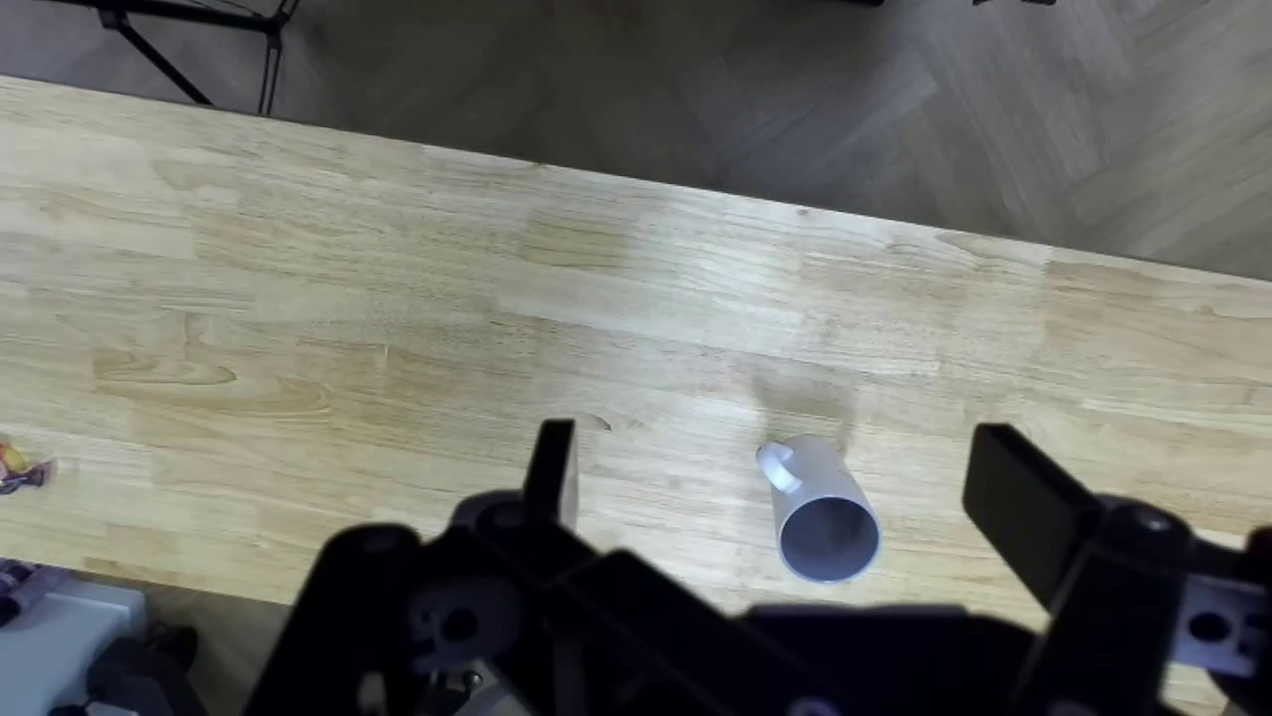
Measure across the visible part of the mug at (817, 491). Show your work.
True size ≈ 14.0 cm
Opposite edges: (803, 435), (839, 581)
Apparent size = sqrt((839 - 803)^2 + (581 - 435)^2) = 150 px
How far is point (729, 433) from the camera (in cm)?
70.5
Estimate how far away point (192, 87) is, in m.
1.319
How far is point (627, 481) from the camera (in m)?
0.730
